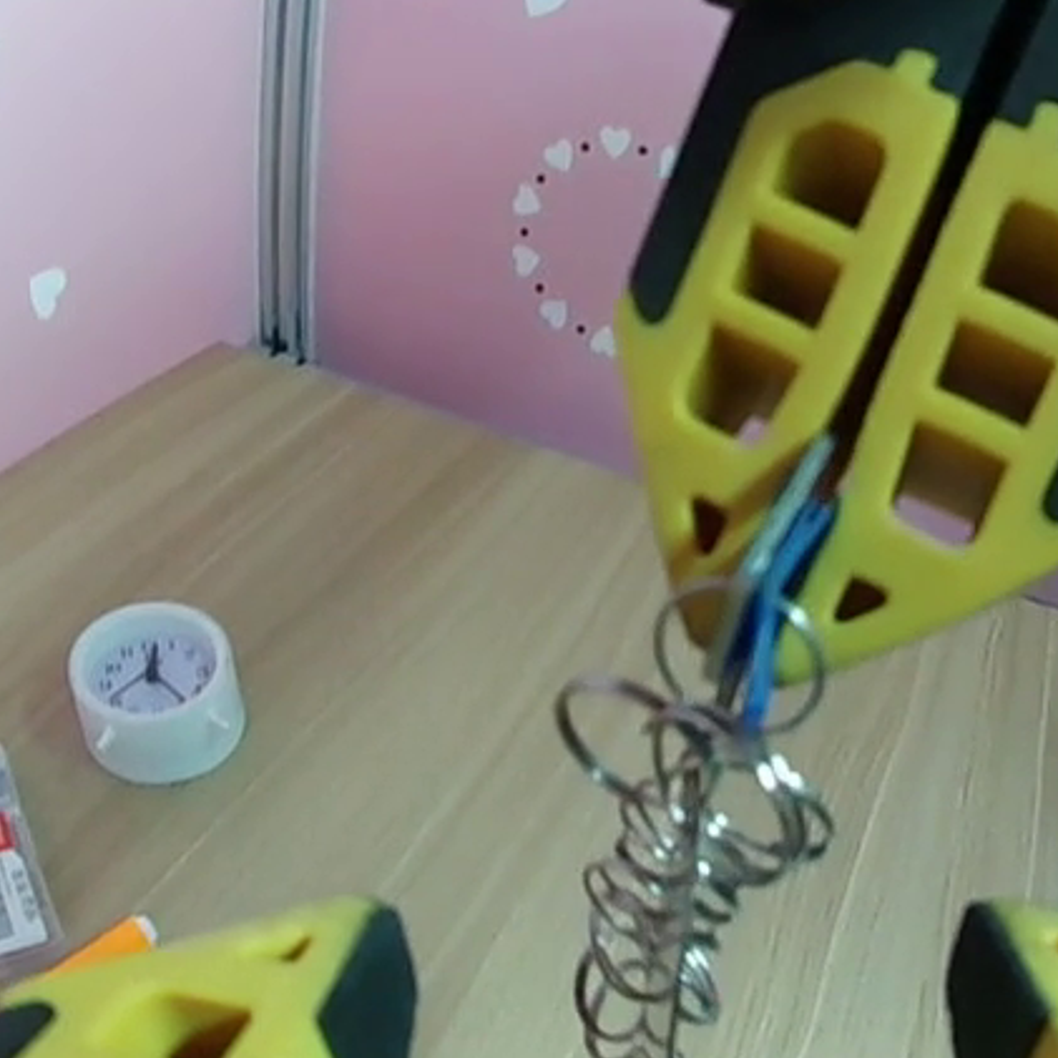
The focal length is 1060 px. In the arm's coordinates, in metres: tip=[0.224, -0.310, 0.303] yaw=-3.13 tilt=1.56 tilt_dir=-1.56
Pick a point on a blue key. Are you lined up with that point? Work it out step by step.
Blue key: pixel (762, 614)
Where the gripper would land, going straight down: below the picture
Offset right in the picture ≈ 0.003 m
Offset up in the picture ≈ 0.024 m
Picture right, in the arm's axes = (cos(yaw), sin(yaw)) = (cos(-3.13), sin(-3.13)) = (-1.000, -0.012)
Picture up, in the arm's axes = (-sin(yaw), cos(yaw)) = (0.012, -1.000)
Move = offset right · picture right + offset up · picture up = 0.003 · (-1.000, -0.012) + 0.024 · (0.012, -1.000) = (-0.003, -0.024) m
Goal = tip + move = (0.224, -0.310) + (-0.003, -0.024) = (0.221, -0.334) m
Length of the move = √((-0.003)² + (-0.024)²) = 0.024 m
Lined up (within 0.02 m)? 0.024 ≥ 0.02, so no
